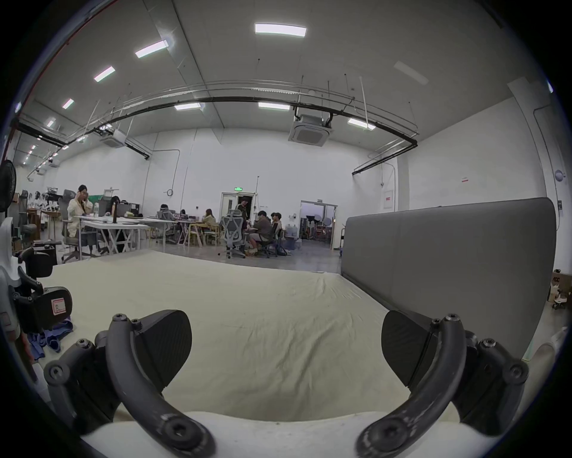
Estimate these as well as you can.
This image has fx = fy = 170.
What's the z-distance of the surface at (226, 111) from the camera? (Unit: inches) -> 221.2 inches
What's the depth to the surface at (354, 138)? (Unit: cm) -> 675.8 centimeters
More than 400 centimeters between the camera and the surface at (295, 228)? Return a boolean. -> True
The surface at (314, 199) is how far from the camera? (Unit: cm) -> 745.8 centimeters
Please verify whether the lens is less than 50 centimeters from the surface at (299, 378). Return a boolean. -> True
